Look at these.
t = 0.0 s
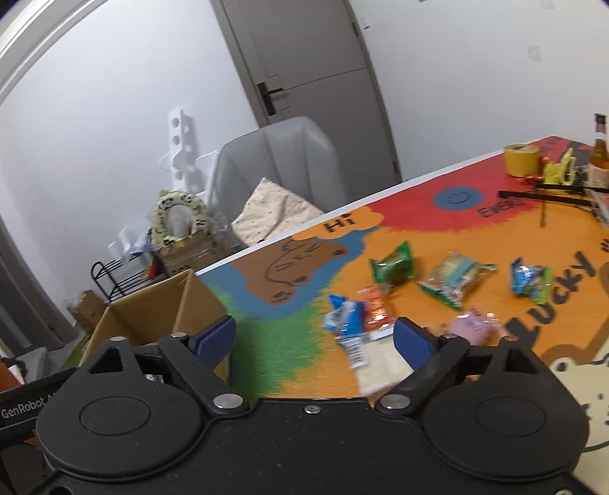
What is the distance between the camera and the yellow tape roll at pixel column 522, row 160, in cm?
roughly 41.7cm
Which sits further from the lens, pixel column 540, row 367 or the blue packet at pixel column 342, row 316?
the blue packet at pixel column 342, row 316
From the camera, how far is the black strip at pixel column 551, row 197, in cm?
roughly 33.9cm
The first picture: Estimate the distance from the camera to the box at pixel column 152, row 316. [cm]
roughly 33.6cm
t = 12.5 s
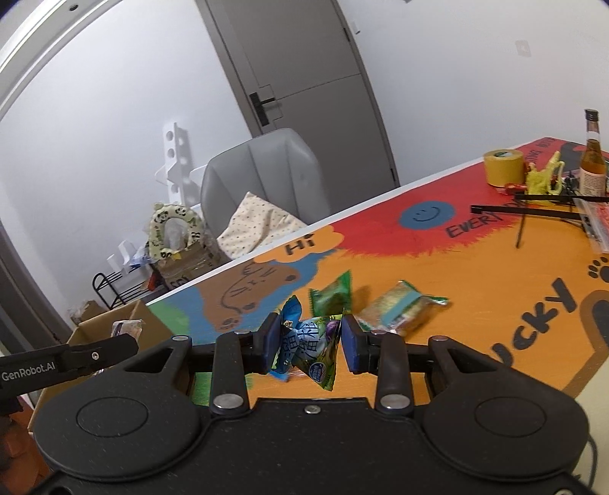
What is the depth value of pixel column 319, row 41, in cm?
roughly 151.6cm
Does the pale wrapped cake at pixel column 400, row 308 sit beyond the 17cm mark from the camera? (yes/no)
yes
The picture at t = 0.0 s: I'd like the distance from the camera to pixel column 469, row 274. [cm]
roughly 28.0cm
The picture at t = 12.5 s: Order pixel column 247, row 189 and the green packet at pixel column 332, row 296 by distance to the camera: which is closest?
the green packet at pixel column 332, row 296
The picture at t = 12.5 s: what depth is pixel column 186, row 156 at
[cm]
roughly 170.0cm
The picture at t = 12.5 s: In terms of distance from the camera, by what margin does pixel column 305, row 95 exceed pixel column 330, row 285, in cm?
roughly 135.9cm
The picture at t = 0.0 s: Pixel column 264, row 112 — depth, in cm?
roughly 169.8cm
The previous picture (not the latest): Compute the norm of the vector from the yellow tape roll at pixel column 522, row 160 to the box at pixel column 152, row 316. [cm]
roughly 67.7cm
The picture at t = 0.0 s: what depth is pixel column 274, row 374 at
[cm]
roughly 28.5cm
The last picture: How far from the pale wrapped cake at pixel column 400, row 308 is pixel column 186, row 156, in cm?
roughly 184.5cm
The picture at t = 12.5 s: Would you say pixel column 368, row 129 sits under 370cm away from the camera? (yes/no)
yes
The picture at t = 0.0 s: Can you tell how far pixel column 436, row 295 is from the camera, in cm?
roughly 28.9cm
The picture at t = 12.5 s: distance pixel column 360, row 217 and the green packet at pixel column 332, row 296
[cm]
roughly 23.9cm
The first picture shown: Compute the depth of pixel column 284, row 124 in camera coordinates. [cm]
roughly 102.9cm
